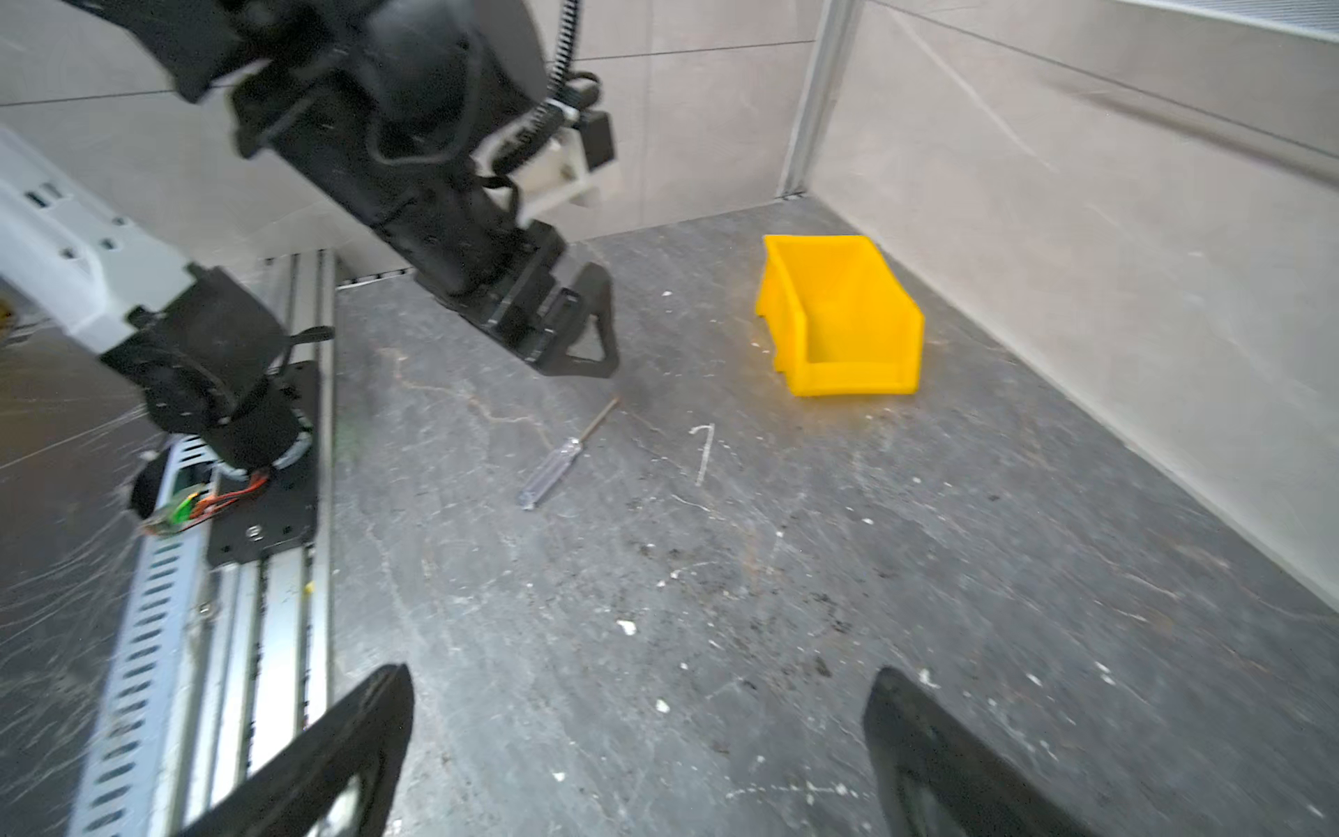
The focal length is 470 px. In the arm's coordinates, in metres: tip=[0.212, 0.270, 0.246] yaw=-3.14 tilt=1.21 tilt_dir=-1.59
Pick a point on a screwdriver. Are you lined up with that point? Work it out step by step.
Screwdriver: at (567, 452)
Where the gripper would land if lowered straight down: (615, 806)
Gap right in the image ≈ -0.053 m
Gap up in the image ≈ 0.236 m
Image right, in the arm's axes = (cos(yaw), sin(yaw)) = (cos(-3.14), sin(-3.14)) = (-1.000, -0.002)
Image up, in the arm's axes = (-sin(yaw), cos(yaw)) = (0.002, -1.000)
Move = gap right · image right + gap up · image up = -0.053 · (-1.000, -0.002) + 0.236 · (0.002, -1.000) = (0.053, -0.236) m
Target = tip + move = (0.212, 0.270) + (0.053, -0.236) = (0.265, 0.034) m
Length of the move = √(0.053² + (-0.236)²) = 0.242 m
Lined up (within 0.02 m)? 0.242 ≥ 0.02, so no
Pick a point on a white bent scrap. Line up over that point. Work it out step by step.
White bent scrap: at (709, 439)
Where the gripper would land if lowered straight down: (615, 806)
Gap right in the image ≈ 0.077 m
Gap up in the image ≈ 0.253 m
Image right, in the arm's axes = (cos(yaw), sin(yaw)) = (cos(-3.14), sin(-3.14)) = (-1.000, -0.002)
Image up, in the arm's axes = (-sin(yaw), cos(yaw)) = (0.002, -1.000)
Move = gap right · image right + gap up · image up = 0.077 · (-1.000, -0.002) + 0.253 · (0.002, -1.000) = (-0.076, -0.253) m
Target = tip + move = (0.212, 0.270) + (-0.076, -0.253) = (0.136, 0.017) m
Length of the move = √((-0.076)² + (-0.253)²) = 0.264 m
Lined up before the move (within 0.02 m)? 0.264 ≥ 0.02, so no
